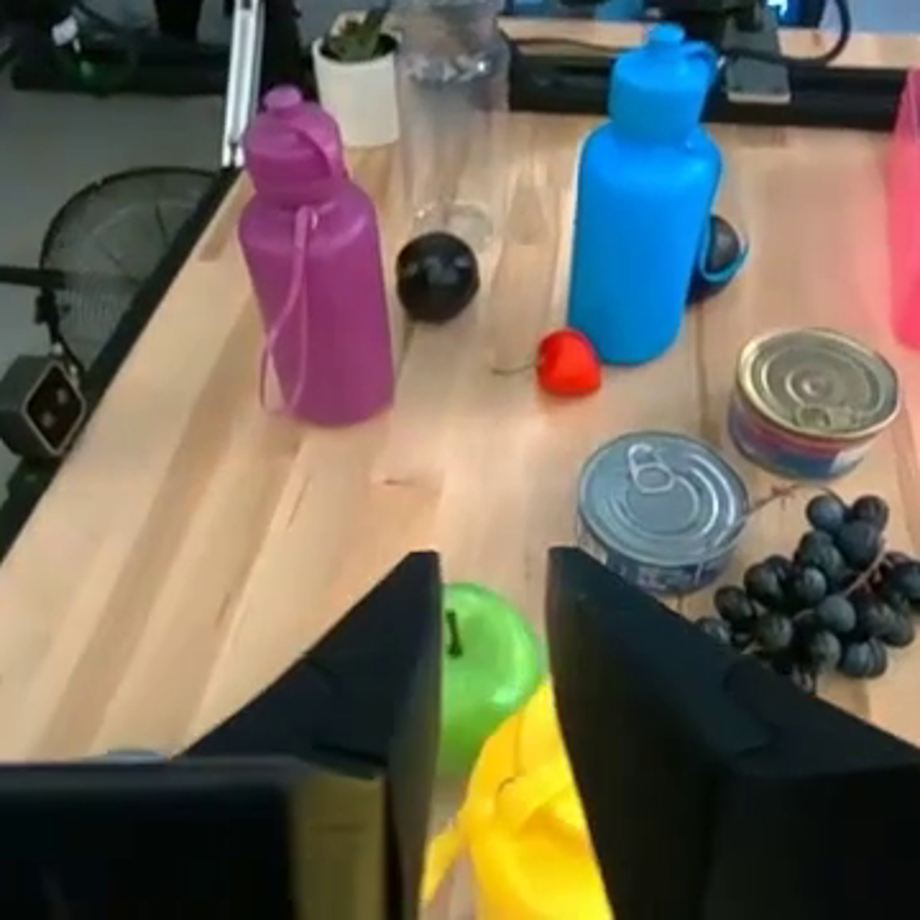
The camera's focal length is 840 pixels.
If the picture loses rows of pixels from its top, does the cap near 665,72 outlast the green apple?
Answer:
no
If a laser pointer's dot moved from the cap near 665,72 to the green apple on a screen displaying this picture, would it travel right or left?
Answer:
left
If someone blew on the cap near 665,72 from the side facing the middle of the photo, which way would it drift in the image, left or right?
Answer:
right
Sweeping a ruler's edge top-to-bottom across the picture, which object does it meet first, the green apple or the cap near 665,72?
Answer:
the cap
